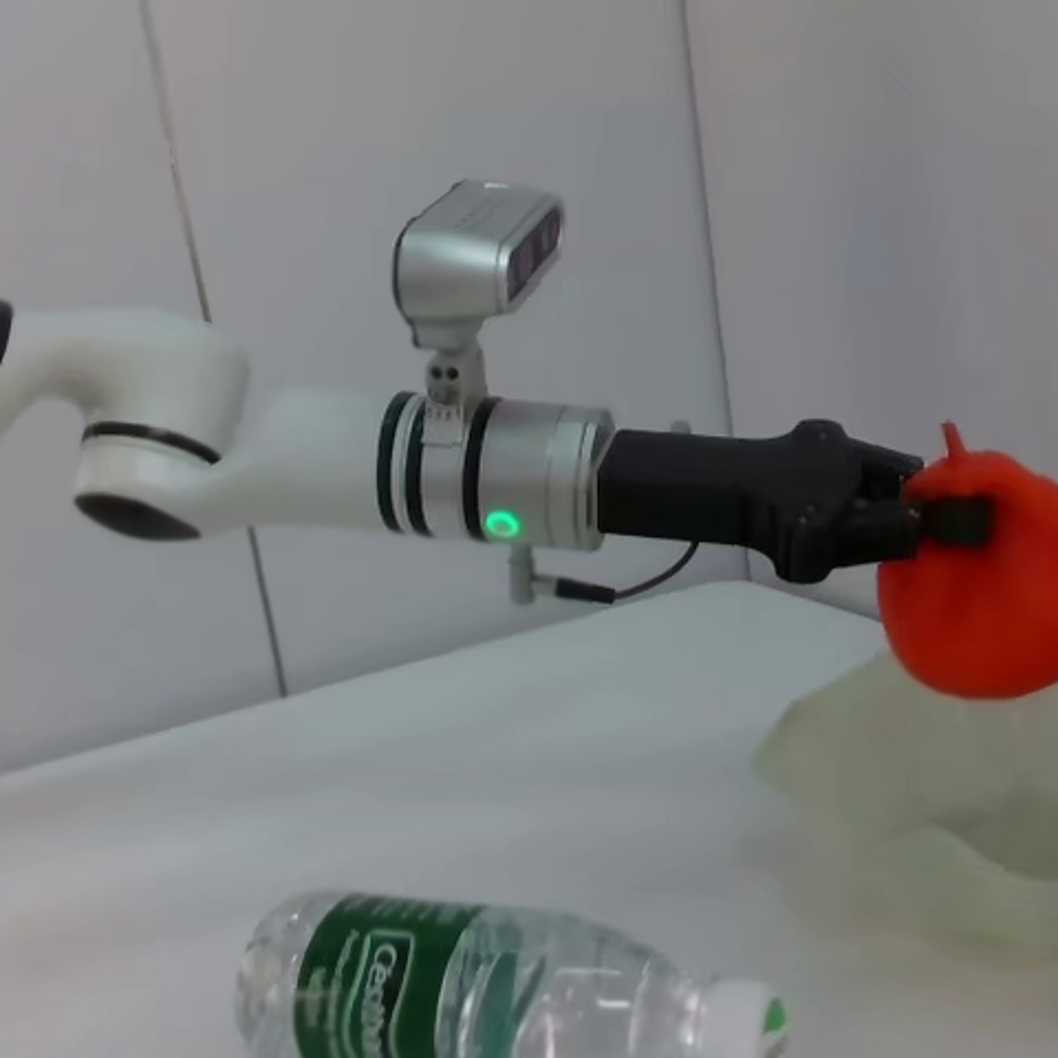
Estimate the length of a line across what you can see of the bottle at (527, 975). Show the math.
True size ≈ 15.2 cm
Opposite edges: (239, 975), (688, 975)
Size in pixels = 688 - 239 = 449 px
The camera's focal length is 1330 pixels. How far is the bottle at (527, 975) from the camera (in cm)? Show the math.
Distance from the camera = focal length * true size / size in pixels = 1330 * 15.2 / 449 = 45.0 cm
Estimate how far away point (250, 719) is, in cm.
85.4
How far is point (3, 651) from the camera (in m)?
0.838
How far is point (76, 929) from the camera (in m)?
0.597
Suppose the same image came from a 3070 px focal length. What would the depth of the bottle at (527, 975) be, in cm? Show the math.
Distance from the camera = focal length * true size / size in pixels = 3070 * 15.2 / 449 = 103.9 cm
